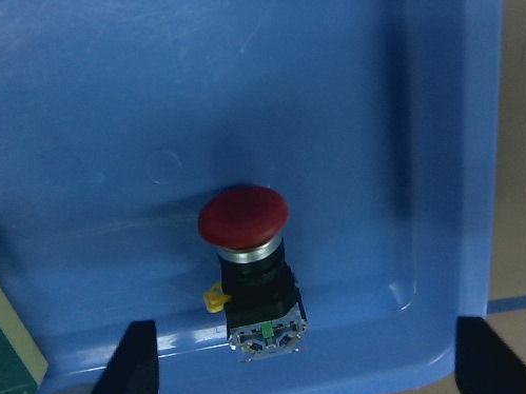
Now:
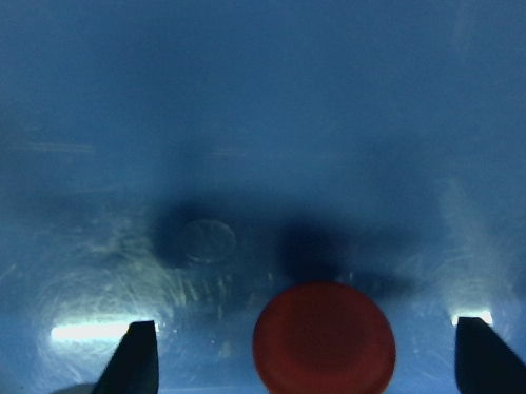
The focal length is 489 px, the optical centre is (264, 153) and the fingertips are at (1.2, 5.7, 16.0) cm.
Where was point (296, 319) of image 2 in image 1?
[222, 204]
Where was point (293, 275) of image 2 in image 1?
[221, 186]
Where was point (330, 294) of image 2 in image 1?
[246, 191]
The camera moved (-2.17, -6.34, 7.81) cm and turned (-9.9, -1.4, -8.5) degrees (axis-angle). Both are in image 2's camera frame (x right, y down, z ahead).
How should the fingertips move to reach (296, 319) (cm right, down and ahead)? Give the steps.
Same point in image 1: (222, 204)
Lens distortion: small
Corrected for the turn = (222, 204) rotated by (9.9, 1.4, 8.5) degrees = (233, 114)
Shift in y = 114 - 319 = -205 px
Pixels from centre = 114 - 153 = -39 px
Depth = (focal length * move down - pixels from centre * move ahead) / shift = (489 * (-6.34) - (-39) * 7.81) / (-205) = (-3100.26 - (-304.59)) / (-205) = -2795.67 / (-205) = 13.6 cm
Right of the camera = (x - centre x) * depth / focal length = (296 - 264) * 13.6 / 489 = 0.9 cm
Down from the camera = (y - centre y) * depth / focal length = (319 - 153) * 13.6 / 489 = 4.6 cm
Offset = (right, down, depth) - fingertips = (0.9, 4.6, 13.6) - (1.2, 5.7, 16.0) = (-0.3, -1.1, -2.4) cm
Would closing now pinch that exact spot? maybe
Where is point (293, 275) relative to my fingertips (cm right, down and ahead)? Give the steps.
Same point in image 1: (221, 186)
Lens distortion: small
Corrected for the turn = (221, 186) rotated by (9.9, 1.4, 8.5) degrees = (235, 96)
Shift in y = 96 - 275 = -179 px
Pixels from centre = 96 - 153 = -57 px
Depth = (focal length * move down - pixels from centre * move ahead) / shift = (489 * (-6.34) - (-57) * 7.81) / (-179) = (-3100.26 - (-445.17)) / (-179) = -2655.09 / (-179) = 14.8 cm
Right of the camera = (x - centre x) * depth / focal length = (293 - 264) * 14.8 / 489 = 0.9 cm
Down from the camera = (y - centre y) * depth / focal length = (275 - 153) * 14.8 / 489 = 3.7 cm
Offset = (right, down, depth) - fingertips = (0.9, 3.7, 14.8) - (1.2, 5.7, 16.0) = (-0.3, -2.0, -1.2) cm
Would closing now pinch that exact spot? no
